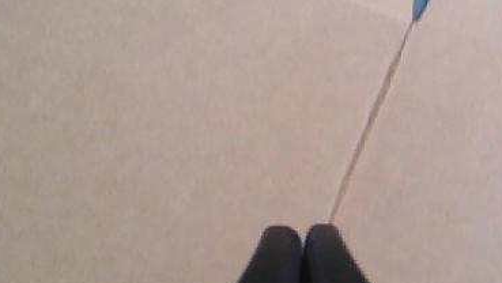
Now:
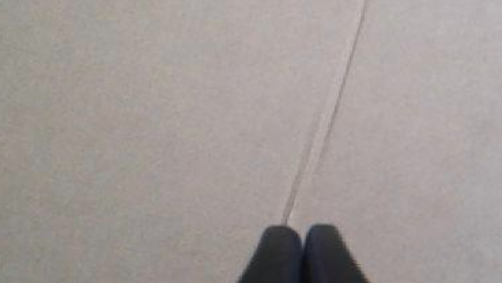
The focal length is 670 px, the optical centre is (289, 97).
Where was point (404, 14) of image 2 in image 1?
out of view
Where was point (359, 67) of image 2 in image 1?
out of view
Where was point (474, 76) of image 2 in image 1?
out of view
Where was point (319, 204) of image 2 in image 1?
out of view
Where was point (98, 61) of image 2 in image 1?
out of view
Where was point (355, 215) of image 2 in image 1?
out of view
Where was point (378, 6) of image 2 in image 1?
out of view
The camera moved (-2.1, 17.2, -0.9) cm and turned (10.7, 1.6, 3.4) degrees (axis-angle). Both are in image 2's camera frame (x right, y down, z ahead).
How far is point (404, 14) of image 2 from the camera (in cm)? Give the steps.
Match in image 1: out of view, so can't triangulate
Depth by eye ~ 27.9 cm
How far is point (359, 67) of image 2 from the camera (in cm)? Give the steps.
Match in image 1: out of view, so can't triangulate
Depth by eye ~ 27.6 cm
